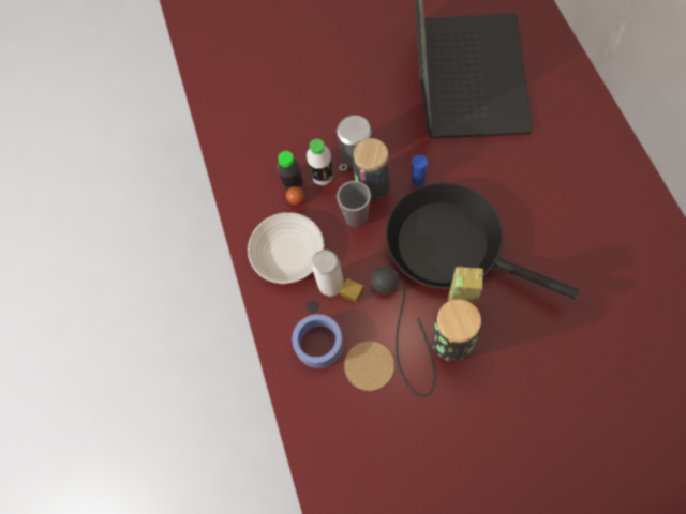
- the cup at (354, 199) camera depth: 136 cm
- straight-line distance the can at (328, 272) to the coaster at (369, 365): 21 cm
- the point at (376, 366) camera range: 126 cm
- viewer distance to the point at (285, 391): 126 cm
- farther from viewpoint the point at (79, 490) vs the can at (328, 272): The point at (79, 490)
- the point at (346, 46) distance from the cup at (354, 199): 45 cm
- the point at (79, 490) ↔ the point at (285, 391) distance: 96 cm
- the point at (522, 106) depth: 145 cm
